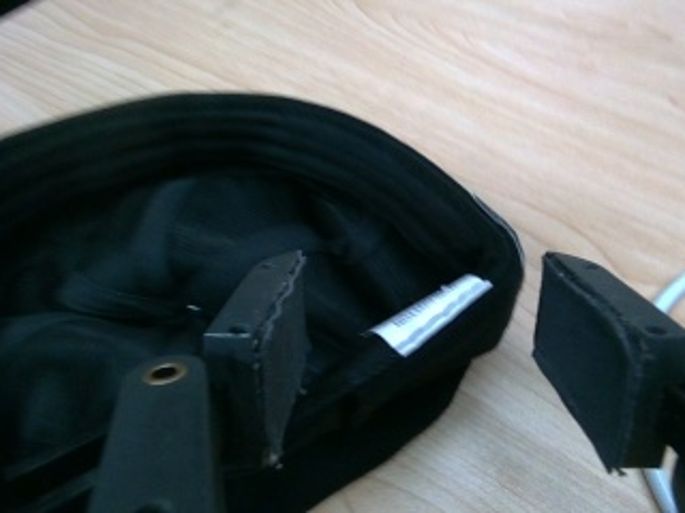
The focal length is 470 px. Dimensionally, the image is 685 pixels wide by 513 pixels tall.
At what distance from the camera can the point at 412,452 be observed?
0.148m

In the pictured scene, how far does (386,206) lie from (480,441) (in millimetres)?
88

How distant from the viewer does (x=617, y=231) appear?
0.178m

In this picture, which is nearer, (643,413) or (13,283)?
(643,413)

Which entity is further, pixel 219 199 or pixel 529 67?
pixel 529 67

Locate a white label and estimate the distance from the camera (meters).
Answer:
(431, 313), 0.107 meters

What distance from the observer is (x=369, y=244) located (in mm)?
180

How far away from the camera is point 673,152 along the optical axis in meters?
0.195

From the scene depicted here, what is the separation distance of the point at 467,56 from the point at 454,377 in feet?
0.612

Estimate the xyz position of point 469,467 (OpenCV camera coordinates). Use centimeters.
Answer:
(4.0, 6.6, 14.2)

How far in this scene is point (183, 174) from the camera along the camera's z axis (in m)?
0.204

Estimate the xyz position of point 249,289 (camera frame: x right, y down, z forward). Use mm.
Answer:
(-17, 6, 87)

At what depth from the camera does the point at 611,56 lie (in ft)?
0.778

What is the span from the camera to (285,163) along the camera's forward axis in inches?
7.70

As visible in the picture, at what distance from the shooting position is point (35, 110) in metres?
0.290

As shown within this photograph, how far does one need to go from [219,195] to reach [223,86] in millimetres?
110

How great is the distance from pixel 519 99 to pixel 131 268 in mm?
195

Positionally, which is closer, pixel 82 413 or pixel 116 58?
pixel 82 413
